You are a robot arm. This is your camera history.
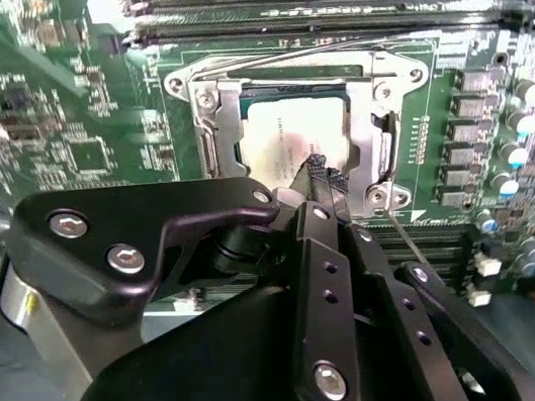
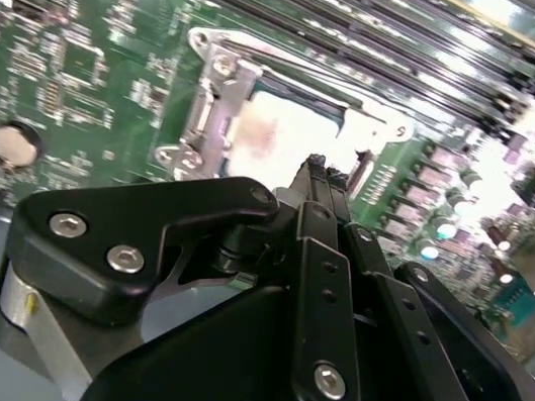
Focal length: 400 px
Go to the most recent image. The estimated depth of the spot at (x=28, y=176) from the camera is 20.5 cm.
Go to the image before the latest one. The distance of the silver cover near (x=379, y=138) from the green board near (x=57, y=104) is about 13.2 cm.
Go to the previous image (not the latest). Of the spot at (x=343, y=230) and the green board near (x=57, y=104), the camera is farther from the green board near (x=57, y=104).
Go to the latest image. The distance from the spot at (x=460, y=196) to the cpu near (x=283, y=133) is 9.1 cm.
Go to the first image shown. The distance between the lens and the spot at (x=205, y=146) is 16.9 cm.
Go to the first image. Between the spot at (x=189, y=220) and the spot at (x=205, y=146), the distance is 8.3 cm.
